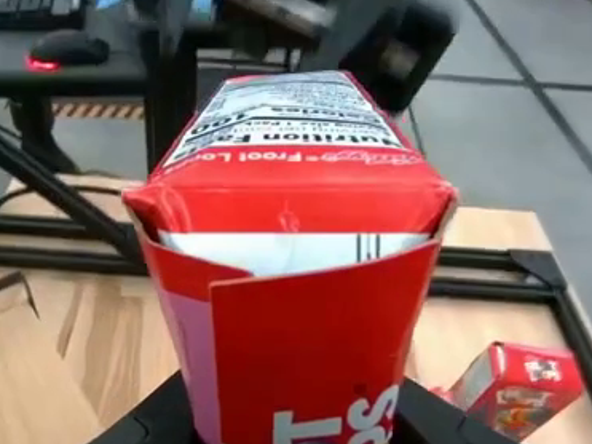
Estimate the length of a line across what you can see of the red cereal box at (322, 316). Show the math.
Actual size ≈ 3.1 cm
Edge pixels: (181, 358), (426, 286)
Size in the image = √((426 − 181)² + (358 − 286)²) = 255 px
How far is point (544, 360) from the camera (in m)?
0.442
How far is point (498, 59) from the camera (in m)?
3.000
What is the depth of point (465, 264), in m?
0.674
